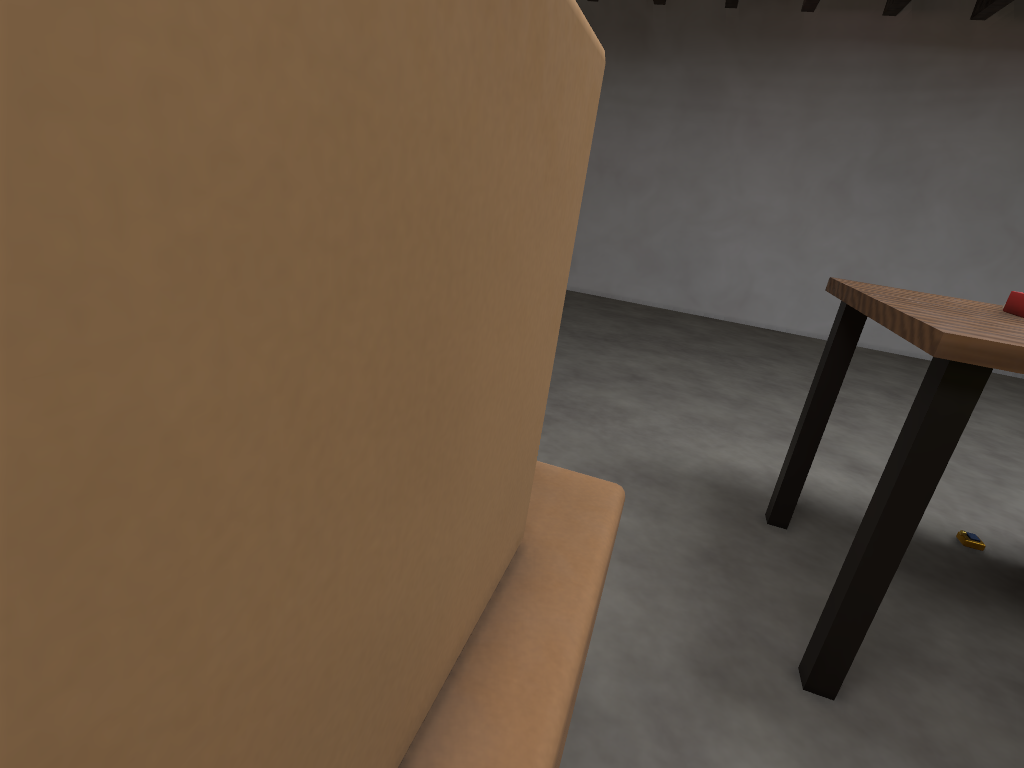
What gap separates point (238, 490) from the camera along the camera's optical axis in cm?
12.2

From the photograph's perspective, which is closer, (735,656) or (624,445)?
(735,656)

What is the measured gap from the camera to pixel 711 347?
3891 mm

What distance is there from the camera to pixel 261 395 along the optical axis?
121 millimetres

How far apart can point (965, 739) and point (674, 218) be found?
4.451 meters

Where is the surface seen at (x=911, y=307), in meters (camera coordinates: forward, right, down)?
(1.081, 0.814, -0.156)

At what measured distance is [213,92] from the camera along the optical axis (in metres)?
0.092

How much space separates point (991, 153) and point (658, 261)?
253.3 centimetres

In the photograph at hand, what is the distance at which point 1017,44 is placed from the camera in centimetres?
381.0

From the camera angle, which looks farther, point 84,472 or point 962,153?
point 962,153

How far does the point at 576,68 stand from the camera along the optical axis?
29.9 centimetres

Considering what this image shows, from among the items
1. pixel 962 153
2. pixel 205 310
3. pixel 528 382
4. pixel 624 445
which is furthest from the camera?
pixel 962 153

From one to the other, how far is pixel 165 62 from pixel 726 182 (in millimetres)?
5245

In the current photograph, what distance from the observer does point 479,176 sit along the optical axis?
8.17 inches

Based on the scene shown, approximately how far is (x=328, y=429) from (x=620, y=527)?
5.031 feet

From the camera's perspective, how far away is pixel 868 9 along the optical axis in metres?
4.014

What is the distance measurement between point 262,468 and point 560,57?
247mm

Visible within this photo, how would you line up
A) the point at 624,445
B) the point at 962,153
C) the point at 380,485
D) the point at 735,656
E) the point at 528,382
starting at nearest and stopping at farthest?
the point at 380,485 < the point at 528,382 < the point at 735,656 < the point at 624,445 < the point at 962,153

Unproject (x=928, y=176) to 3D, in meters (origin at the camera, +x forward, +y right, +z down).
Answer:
(4.188, 3.289, -1.638)

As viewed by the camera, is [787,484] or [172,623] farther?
[787,484]

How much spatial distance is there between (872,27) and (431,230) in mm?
5443

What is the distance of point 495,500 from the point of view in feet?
1.175

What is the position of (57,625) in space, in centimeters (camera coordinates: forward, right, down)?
(8.8, -7.6, 4.0)
